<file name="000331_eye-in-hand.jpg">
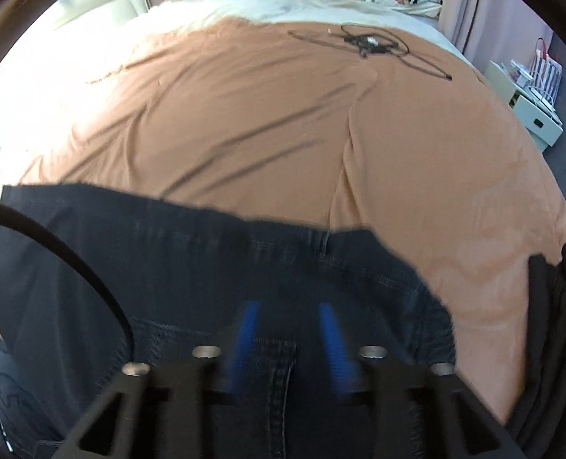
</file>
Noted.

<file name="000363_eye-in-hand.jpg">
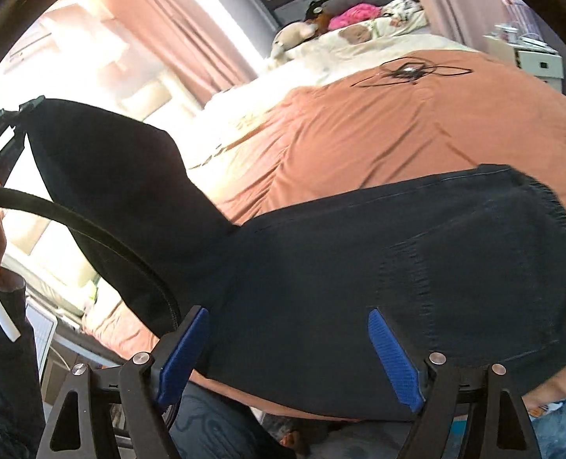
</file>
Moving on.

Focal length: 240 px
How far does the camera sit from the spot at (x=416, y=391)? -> 5.6 cm.
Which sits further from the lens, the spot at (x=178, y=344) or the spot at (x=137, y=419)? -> The spot at (x=178, y=344).
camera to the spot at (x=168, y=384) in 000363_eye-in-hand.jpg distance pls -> 6.2 cm.
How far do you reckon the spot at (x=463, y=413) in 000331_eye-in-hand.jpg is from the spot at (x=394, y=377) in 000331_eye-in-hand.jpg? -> 2.7 cm.
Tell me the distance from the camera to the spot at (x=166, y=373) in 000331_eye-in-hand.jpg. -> 6.1 cm.
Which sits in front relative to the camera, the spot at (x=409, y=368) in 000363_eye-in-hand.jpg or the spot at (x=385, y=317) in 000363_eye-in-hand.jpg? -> The spot at (x=409, y=368) in 000363_eye-in-hand.jpg.
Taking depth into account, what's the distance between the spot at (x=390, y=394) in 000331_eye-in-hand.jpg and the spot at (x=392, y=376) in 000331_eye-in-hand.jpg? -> 0.9 cm.
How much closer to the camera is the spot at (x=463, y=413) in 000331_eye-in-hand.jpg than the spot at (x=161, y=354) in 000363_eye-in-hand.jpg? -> 3.2 cm.
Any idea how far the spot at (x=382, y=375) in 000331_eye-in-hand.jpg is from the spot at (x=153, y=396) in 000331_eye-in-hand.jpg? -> 7.0 cm.
